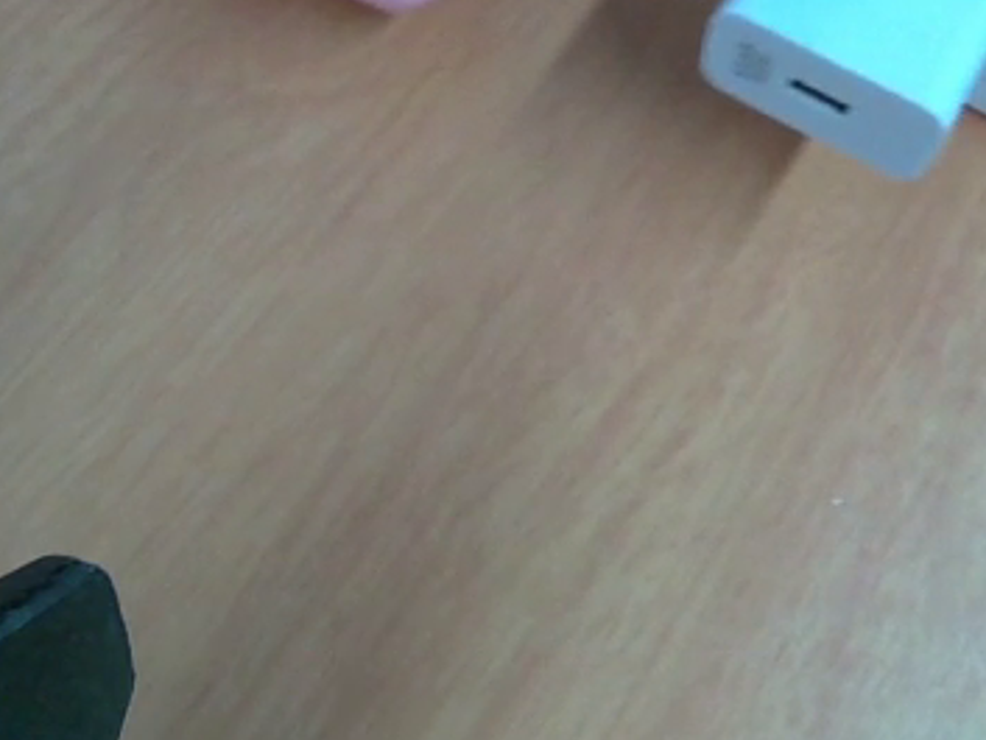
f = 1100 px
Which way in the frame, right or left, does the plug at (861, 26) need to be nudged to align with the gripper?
left

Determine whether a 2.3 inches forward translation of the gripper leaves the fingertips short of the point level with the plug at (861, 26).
yes

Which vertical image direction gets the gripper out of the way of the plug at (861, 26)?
down

